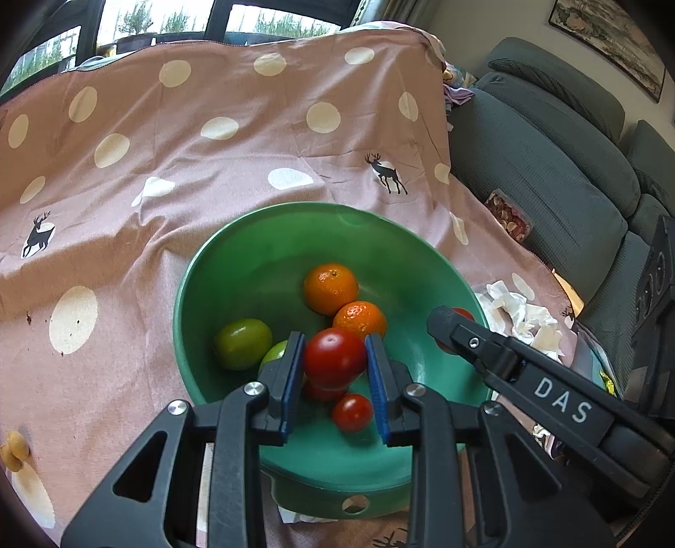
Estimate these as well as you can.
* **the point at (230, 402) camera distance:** 6.9 cm
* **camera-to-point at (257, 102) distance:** 39.2 cm
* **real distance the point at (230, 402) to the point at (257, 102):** 50.2 cm
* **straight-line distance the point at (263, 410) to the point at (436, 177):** 57.0 cm
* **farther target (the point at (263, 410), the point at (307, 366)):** The point at (307, 366)
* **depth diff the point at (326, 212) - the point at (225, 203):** -6.8 cm
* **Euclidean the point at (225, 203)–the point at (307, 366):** 24.2 cm
